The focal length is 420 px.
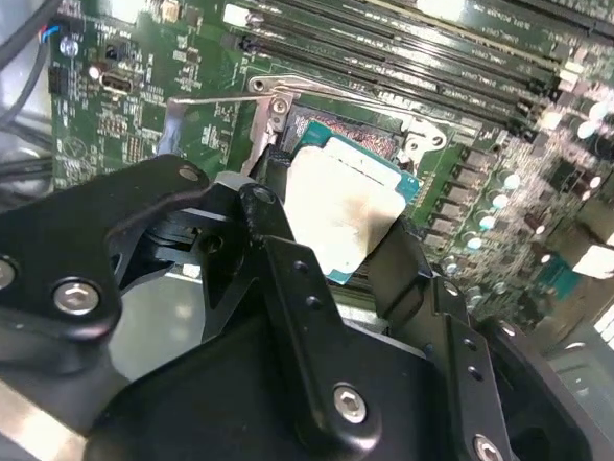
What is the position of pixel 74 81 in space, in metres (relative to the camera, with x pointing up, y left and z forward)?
(0.072, 0.112, 0.197)

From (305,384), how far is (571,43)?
205mm

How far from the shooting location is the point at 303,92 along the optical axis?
0.648ft

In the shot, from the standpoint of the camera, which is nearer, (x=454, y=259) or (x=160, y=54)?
(x=160, y=54)

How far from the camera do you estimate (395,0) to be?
17.8 cm

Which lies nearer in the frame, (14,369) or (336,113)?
(14,369)

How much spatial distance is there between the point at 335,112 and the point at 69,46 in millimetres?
128

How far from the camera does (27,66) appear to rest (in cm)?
20.6

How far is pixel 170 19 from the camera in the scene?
0.181 m

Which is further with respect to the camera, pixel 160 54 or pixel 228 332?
pixel 160 54

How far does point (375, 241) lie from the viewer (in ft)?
0.510

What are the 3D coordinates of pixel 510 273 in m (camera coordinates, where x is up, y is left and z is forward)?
(-0.027, -0.128, 0.260)

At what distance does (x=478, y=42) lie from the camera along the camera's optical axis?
18.7 centimetres

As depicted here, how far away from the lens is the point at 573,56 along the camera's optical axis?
0.189 m

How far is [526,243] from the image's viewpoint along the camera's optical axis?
0.247 metres

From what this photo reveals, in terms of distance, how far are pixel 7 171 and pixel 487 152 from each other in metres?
0.263

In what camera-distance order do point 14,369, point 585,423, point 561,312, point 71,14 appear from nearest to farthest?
point 14,369 < point 585,423 < point 71,14 < point 561,312

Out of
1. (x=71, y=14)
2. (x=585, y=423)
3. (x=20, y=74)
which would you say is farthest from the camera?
(x=20, y=74)

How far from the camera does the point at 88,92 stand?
0.656 ft

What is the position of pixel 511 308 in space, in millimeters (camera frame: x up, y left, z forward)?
(-52, -137, 276)

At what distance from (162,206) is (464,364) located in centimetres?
7.5

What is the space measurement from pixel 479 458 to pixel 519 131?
173 mm

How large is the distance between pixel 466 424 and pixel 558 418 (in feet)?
0.114
